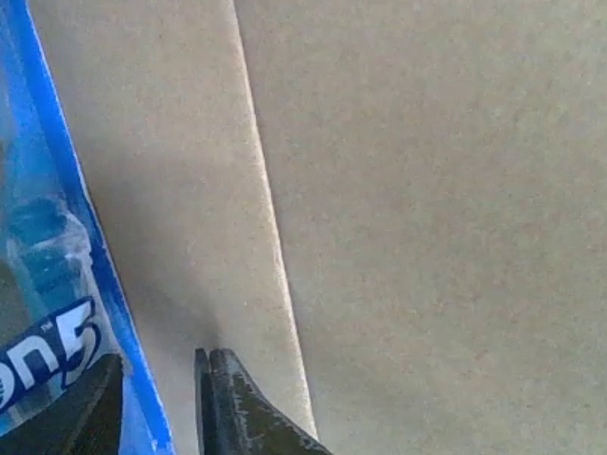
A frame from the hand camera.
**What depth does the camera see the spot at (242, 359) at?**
Its depth is about 143 mm.

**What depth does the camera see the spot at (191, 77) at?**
Its depth is about 113 mm.

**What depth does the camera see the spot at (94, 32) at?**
Its depth is about 121 mm.

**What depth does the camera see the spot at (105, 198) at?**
Its depth is about 142 mm.

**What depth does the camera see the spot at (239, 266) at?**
Its depth is about 130 mm.

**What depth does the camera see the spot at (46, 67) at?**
Its depth is about 132 mm.

